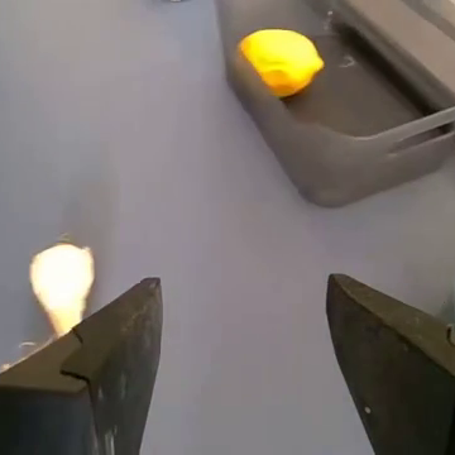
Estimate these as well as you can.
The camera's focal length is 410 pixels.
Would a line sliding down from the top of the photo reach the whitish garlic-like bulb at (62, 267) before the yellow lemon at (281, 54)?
No.
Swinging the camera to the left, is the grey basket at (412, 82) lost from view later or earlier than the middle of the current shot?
Earlier.
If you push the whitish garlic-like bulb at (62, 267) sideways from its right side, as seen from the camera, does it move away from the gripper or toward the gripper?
Away from the gripper.
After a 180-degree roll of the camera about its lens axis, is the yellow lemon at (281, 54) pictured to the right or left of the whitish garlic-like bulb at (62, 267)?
Left.
